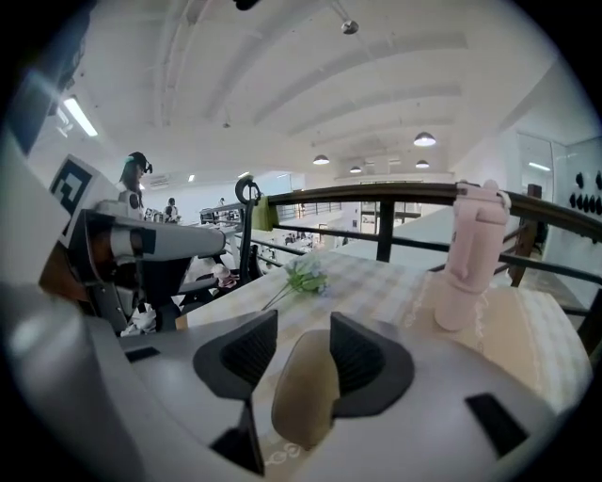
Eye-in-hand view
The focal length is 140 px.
Q1. Between pixel (343, 280) and pixel (416, 269), what's the distance in cm? No need to be exact.
A1. 26 cm

Q2. Between pixel (199, 238) and pixel (246, 227), what's the distance in cm? No need to be exact.
A2. 60 cm

Q3. Between pixel (277, 205) and pixel (304, 320), what's the distance in cm? No need to be exact.
A3. 87 cm

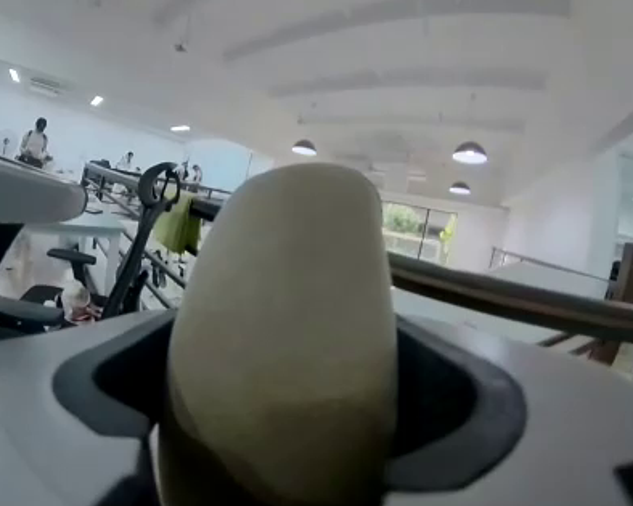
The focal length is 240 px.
Q4. Between pixel (216, 34) and pixel (323, 8), what's the distance in cm? No need to be exact.
A4. 187 cm

Q5. Between pixel (397, 57) and pixel (113, 5), what's the distance in cm? No need to be exact.
A5. 457 cm

Q6. Between pixel (179, 10) and pixel (227, 166), what's the distance in cm? No need to be exact.
A6. 352 cm

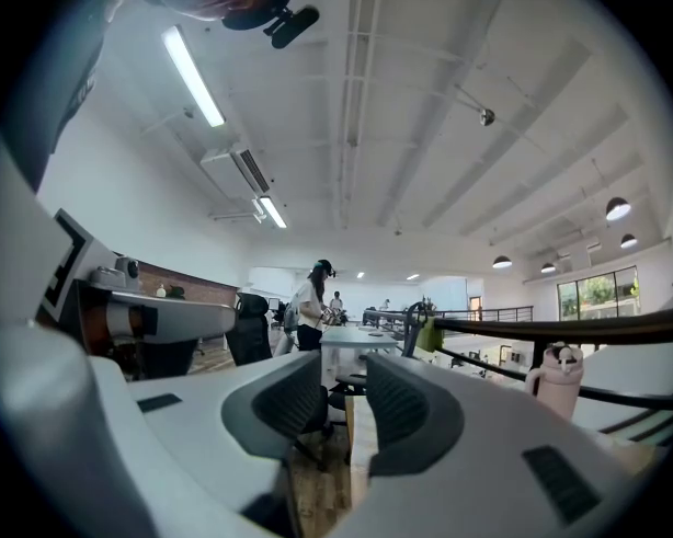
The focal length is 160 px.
Q7. Between pixel (281, 259) and pixel (442, 228), what's the distance in cm? No need to be exact.
A7. 494 cm

Q8. Between pixel (413, 187) and pixel (366, 172), what's the distance in cm? No need to be exact.
A8. 114 cm

Q9. Between pixel (204, 230) and pixel (412, 147), what's the distance in cm? No need to be exact.
A9. 439 cm

